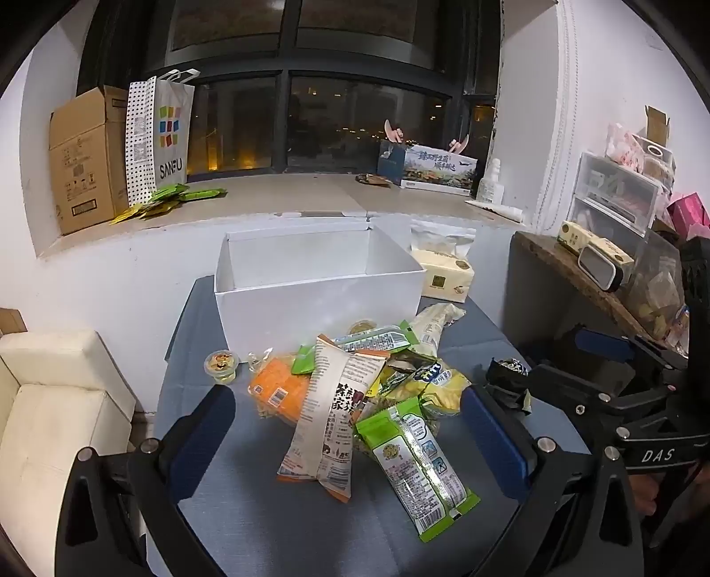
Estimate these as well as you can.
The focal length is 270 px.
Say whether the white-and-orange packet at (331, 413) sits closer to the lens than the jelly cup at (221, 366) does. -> yes
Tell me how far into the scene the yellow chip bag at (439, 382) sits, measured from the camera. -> 0.295 meters
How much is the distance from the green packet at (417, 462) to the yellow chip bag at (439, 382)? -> 0.098 meters
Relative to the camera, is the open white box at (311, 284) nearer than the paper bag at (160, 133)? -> yes
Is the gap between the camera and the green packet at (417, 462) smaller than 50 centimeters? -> yes
